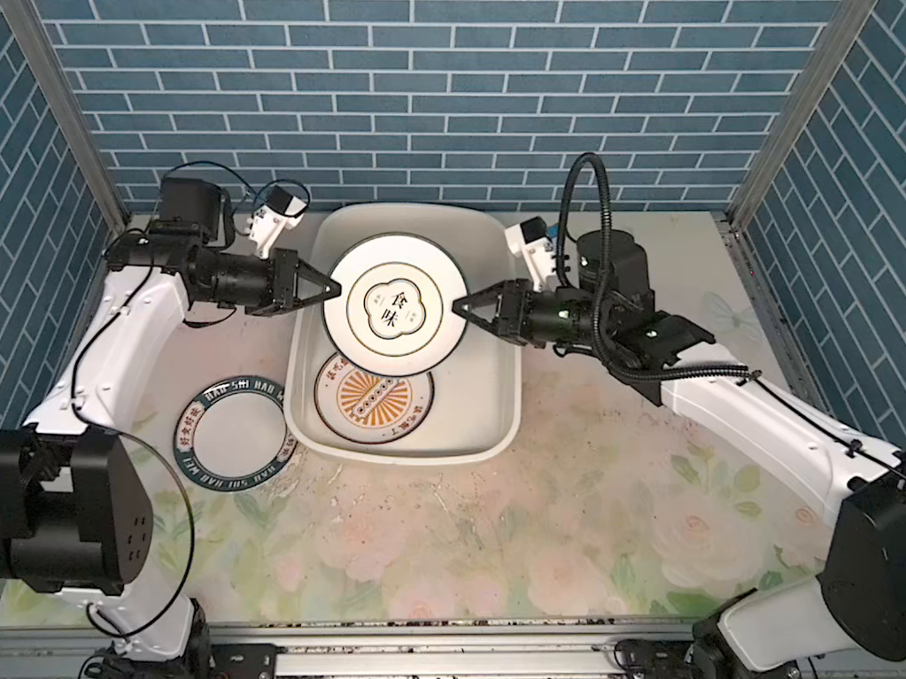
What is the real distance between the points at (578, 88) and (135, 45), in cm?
70.2
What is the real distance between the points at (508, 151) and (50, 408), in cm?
87.3
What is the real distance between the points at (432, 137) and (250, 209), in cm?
47.4
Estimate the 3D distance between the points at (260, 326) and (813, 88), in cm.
97.4
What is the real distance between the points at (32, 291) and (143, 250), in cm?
51.0
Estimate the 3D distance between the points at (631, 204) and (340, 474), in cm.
76.2
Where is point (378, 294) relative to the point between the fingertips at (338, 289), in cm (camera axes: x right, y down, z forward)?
4.8, 0.5, 0.2
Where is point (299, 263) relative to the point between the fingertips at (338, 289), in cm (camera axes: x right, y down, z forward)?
-4.1, -3.2, -4.1
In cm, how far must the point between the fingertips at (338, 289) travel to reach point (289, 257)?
9.5
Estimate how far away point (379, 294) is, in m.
0.797
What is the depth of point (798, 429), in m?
0.502
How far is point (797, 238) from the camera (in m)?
1.106
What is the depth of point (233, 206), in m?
0.744
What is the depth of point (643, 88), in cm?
106.5
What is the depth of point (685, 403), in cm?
58.8
